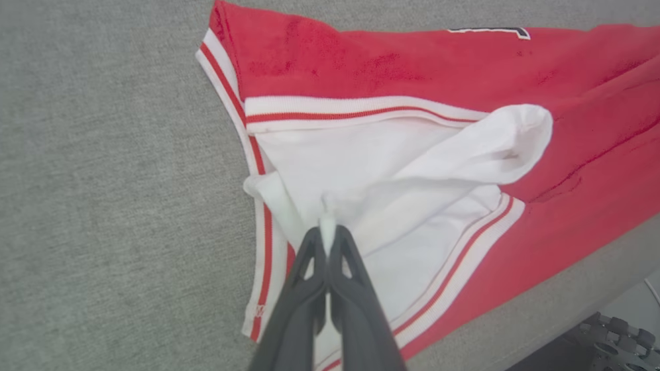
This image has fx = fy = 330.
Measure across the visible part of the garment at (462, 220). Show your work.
True size ≈ 20.0 cm
Edge pixels: (457, 326), (472, 28)
Apparent size = sqrt((472 - 457)^2 + (326 - 28)^2) = 298 px
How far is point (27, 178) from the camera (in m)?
0.146
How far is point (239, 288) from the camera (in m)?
0.160
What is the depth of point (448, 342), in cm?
18.8
